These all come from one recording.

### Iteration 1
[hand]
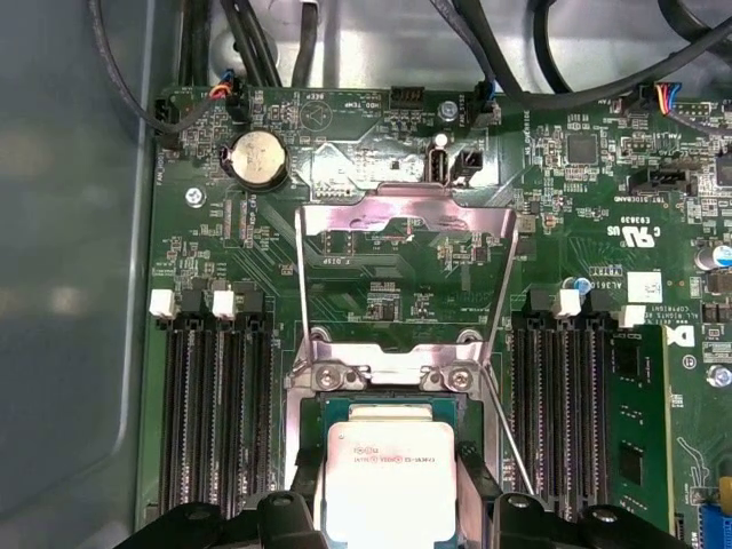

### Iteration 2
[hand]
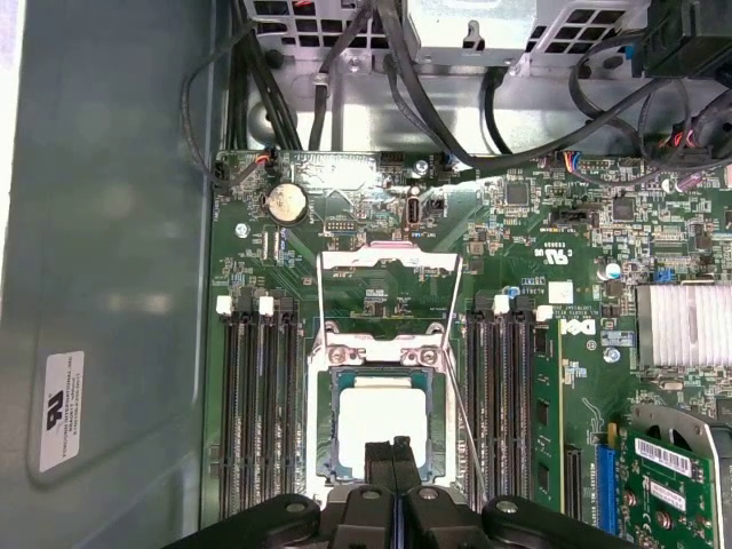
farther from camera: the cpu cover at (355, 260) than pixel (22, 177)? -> yes
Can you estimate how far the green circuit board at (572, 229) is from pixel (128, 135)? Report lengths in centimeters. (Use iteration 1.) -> 16.3
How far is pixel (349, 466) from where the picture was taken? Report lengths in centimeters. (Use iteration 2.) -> 22.2
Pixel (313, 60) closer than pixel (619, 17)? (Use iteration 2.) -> no
